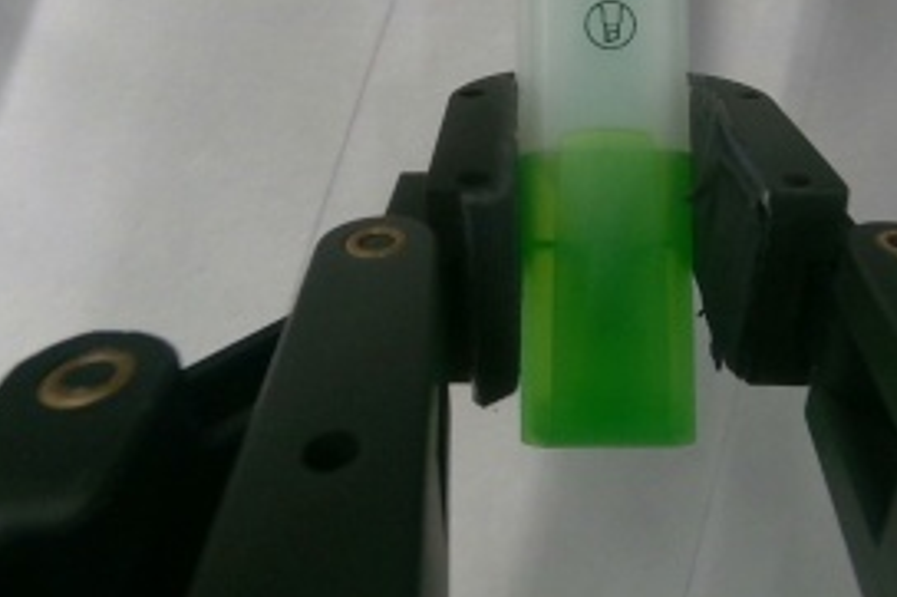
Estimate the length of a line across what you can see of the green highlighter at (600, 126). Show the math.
Physical size ~ 2.1 cm
Opposite edges: (523, 127), (684, 126)
Apparent size = sqrt((684 - 523)**2 + (127 - 126)**2) = 161 px
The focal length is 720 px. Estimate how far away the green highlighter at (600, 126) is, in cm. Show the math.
Depth = focal length * physical size / apparent size = 720 * 2.1 / 161 = 9.4 cm
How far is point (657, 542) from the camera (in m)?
0.139
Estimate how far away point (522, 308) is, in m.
0.090
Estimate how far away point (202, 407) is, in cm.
6.8
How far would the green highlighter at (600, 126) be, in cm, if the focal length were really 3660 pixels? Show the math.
Depth = focal length * physical size / apparent size = 3660 * 2.1 / 161 = 47.7 cm
